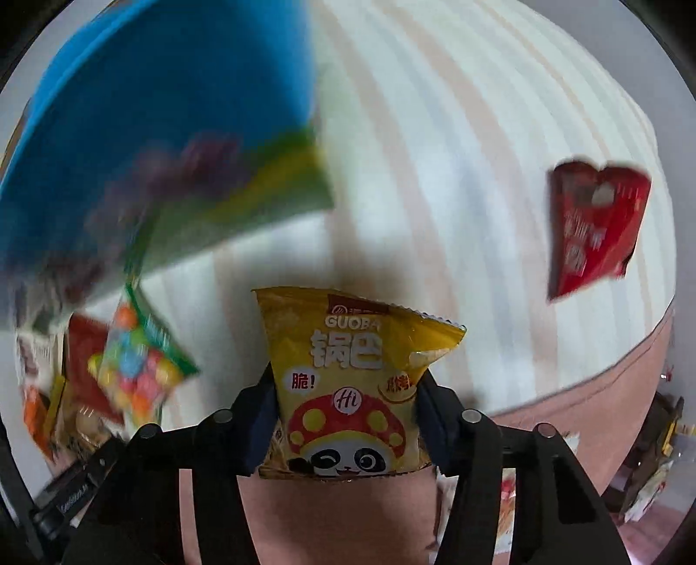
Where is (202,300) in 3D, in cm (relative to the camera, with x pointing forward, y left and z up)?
(13.4, 8.1, -0.4)

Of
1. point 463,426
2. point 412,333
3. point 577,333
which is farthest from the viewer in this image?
point 577,333

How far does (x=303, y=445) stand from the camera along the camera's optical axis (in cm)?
8.3

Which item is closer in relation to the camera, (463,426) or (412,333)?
(463,426)

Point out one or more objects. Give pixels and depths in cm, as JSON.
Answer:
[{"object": "striped white cloth", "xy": [457, 152], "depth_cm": 11.8}, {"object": "yellow Guoba crisp bag", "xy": [348, 382], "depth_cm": 8.8}]

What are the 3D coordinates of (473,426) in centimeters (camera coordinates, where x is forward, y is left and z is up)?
(6.6, -3.7, -3.9)

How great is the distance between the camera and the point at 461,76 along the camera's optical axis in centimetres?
11.7

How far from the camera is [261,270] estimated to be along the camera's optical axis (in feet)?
0.427

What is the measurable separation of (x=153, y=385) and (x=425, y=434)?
166 millimetres

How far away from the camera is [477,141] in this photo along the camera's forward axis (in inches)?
4.58

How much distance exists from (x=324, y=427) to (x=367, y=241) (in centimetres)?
8.1

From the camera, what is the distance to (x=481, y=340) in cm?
11.7

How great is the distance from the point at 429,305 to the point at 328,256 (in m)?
0.051

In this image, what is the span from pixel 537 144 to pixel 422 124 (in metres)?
0.073

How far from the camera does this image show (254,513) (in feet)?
0.418

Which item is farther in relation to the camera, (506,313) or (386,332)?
(506,313)

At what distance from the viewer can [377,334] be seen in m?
0.092

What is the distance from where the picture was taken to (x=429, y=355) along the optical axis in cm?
8.7
